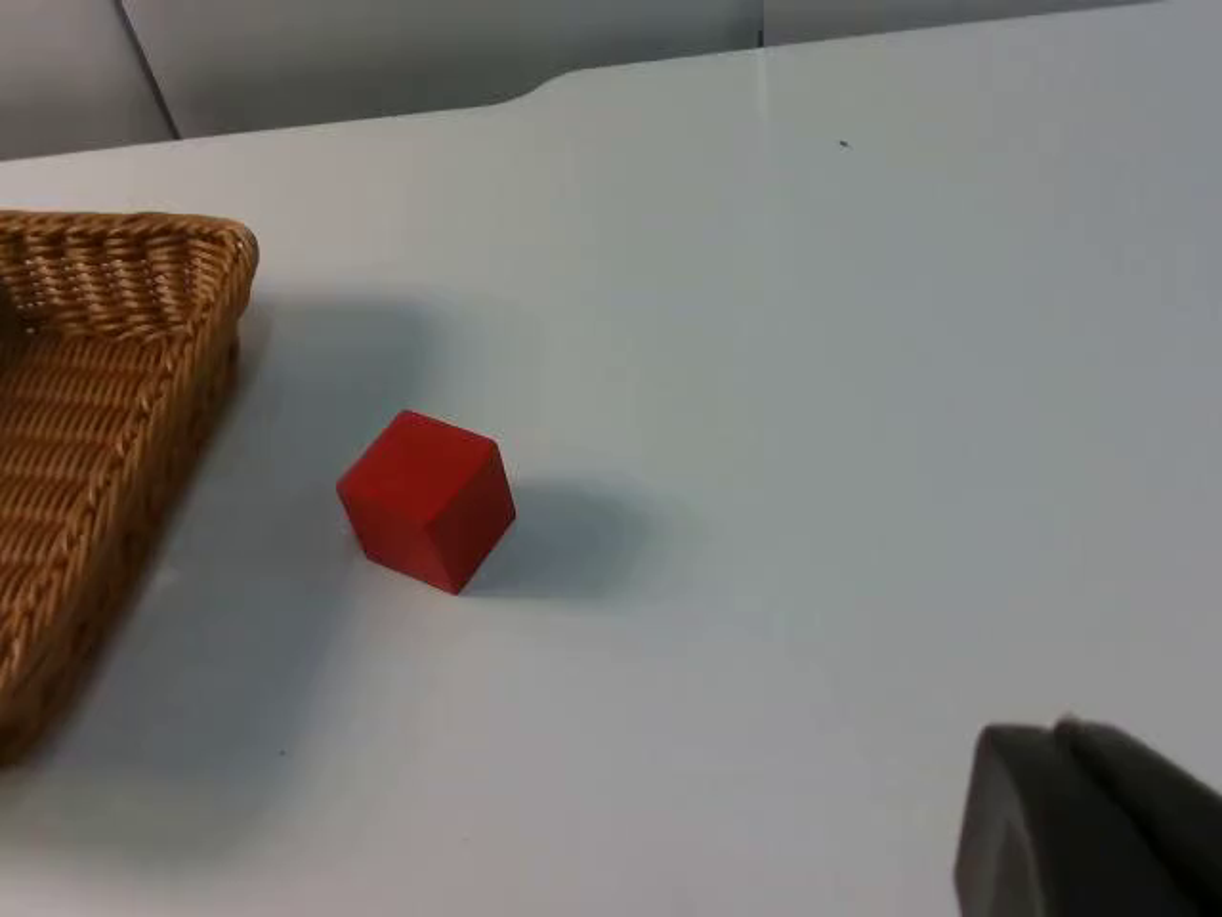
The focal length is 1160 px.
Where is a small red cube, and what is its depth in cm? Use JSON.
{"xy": [426, 497], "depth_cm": 46.9}
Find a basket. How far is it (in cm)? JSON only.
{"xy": [121, 306], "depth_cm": 60.3}
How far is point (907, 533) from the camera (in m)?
0.49
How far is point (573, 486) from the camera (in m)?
0.53
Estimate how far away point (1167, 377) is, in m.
0.54
